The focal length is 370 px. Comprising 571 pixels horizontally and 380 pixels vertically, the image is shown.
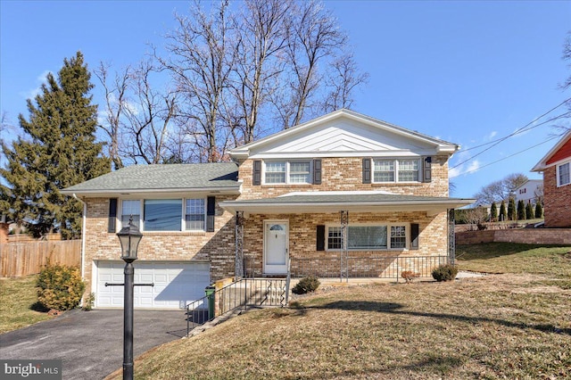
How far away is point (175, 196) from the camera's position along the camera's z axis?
1575cm

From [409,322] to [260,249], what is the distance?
8.35m

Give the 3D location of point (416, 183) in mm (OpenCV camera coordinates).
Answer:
(5207, -267, 14719)

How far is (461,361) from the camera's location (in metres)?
5.47

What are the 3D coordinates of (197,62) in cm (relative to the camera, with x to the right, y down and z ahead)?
(-708, -1025, 2978)

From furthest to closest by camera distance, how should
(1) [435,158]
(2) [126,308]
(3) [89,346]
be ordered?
(1) [435,158] → (3) [89,346] → (2) [126,308]

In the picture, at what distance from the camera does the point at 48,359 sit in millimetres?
9664

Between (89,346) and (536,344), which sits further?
(89,346)

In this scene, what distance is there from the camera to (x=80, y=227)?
83.5ft

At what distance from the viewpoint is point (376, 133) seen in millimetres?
15078

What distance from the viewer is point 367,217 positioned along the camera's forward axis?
14.6 metres

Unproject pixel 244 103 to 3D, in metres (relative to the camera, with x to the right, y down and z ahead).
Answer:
(-3.36, -7.05, 29.95)

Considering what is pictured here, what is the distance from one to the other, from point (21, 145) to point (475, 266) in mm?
27816

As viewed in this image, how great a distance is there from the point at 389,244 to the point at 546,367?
9415 mm

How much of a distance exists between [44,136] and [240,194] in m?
18.2

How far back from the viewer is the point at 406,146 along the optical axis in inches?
588

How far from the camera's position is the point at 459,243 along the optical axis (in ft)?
78.5

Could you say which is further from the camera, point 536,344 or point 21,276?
point 21,276

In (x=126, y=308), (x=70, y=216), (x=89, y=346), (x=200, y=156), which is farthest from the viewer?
(x=200, y=156)

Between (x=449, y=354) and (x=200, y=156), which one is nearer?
(x=449, y=354)

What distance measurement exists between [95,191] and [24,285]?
702 cm

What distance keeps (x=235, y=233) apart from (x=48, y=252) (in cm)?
1267

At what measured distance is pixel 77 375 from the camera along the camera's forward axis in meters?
8.51
